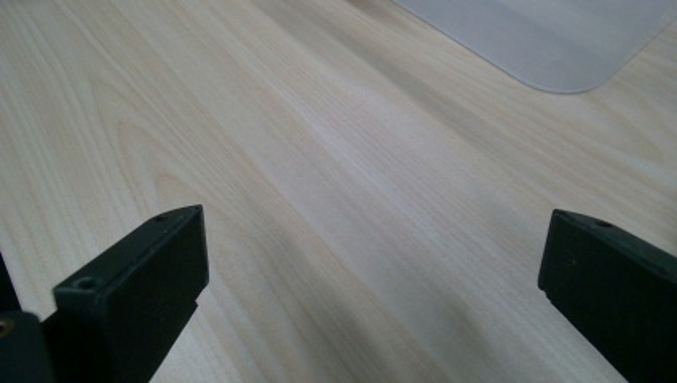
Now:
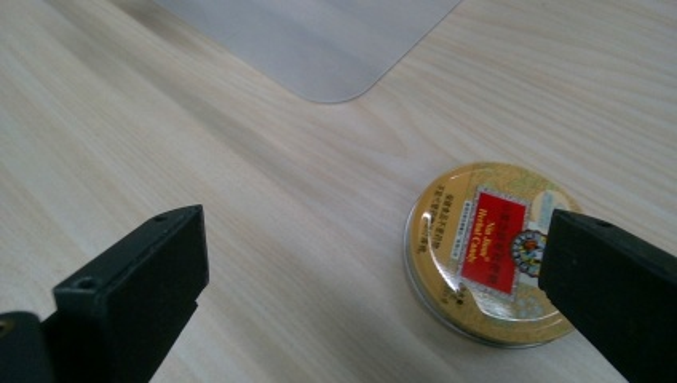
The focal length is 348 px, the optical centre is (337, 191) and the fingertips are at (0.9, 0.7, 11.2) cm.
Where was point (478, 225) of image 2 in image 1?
out of view
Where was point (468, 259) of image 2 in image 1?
out of view
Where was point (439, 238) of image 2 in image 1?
out of view
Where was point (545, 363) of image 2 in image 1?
out of view
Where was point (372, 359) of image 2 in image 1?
out of view
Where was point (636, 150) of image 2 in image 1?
out of view
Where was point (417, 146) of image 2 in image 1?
[674, 151]
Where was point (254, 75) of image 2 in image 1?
[466, 55]
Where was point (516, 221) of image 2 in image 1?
out of view
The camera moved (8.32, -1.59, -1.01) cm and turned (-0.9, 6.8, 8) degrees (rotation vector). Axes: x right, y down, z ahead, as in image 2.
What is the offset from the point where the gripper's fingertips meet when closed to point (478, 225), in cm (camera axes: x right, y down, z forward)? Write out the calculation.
Match in image 1: out of view, so can't triangulate
Depth ~ 13.1 cm
Right of the camera = (x - centre x) * depth / focal length = (478 - 337) * 13.1 / 348 = 5.3 cm
Down from the camera = (y - centre y) * depth / focal length = (225 - 191) * 13.1 / 348 = 1.3 cm
From the fingertips = (right, down, depth) - fingertips = (5.3, 1.3, 13.1) - (0.9, 0.7, 11.2) = (4.4, 0.6, 1.9) cm
Between the fingers? no
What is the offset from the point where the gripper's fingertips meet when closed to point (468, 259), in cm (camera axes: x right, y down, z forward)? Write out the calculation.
Match in image 1: out of view, so can't triangulate
Depth ~ 12.5 cm
Right of the camera = (x - centre x) * depth / focal length = (468 - 337) * 12.5 / 348 = 4.7 cm
Down from the camera = (y - centre y) * depth / focal length = (259 - 191) * 12.5 / 348 = 2.4 cm
From the fingertips = (right, down, depth) - fingertips = (4.7, 2.4, 12.5) - (0.9, 0.7, 11.2) = (3.8, 1.7, 1.3) cm
Between the fingers? no
